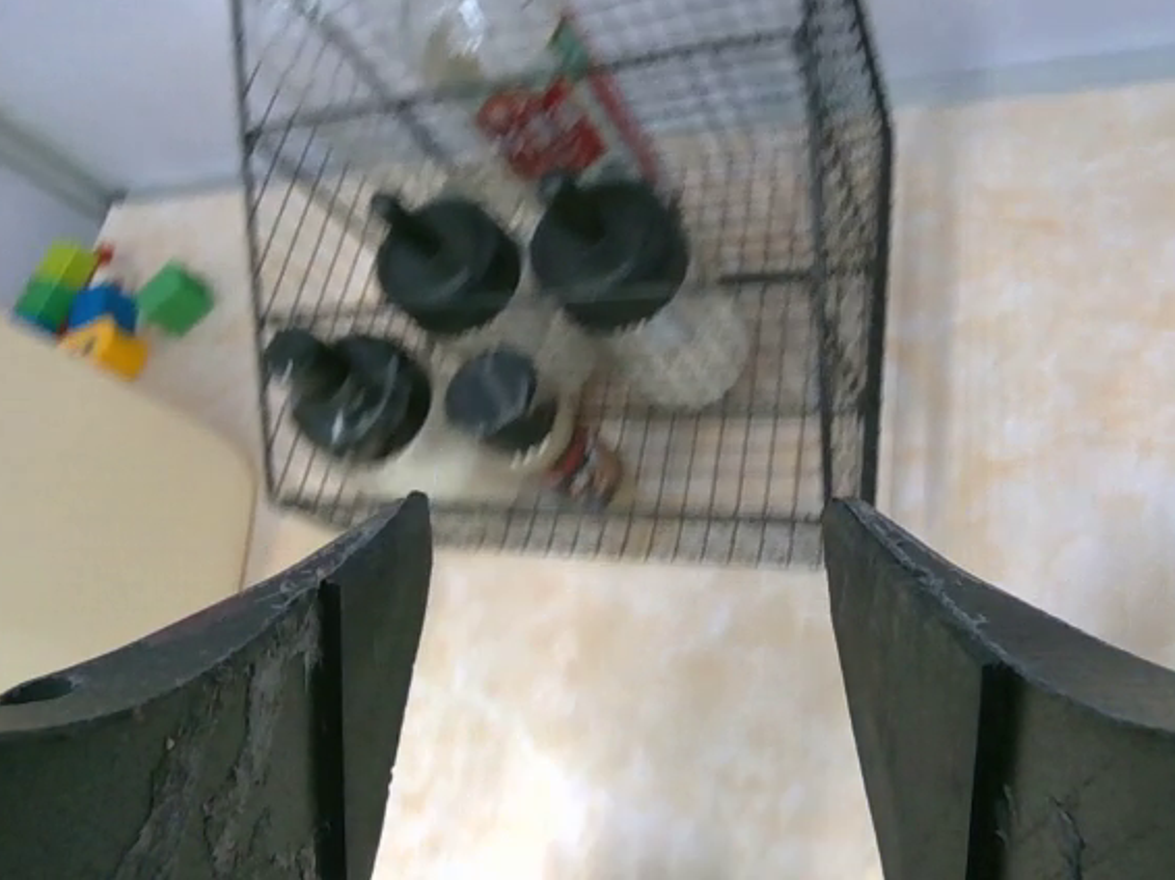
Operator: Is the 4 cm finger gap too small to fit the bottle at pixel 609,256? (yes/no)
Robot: yes
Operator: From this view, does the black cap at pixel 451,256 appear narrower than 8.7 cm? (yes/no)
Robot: yes
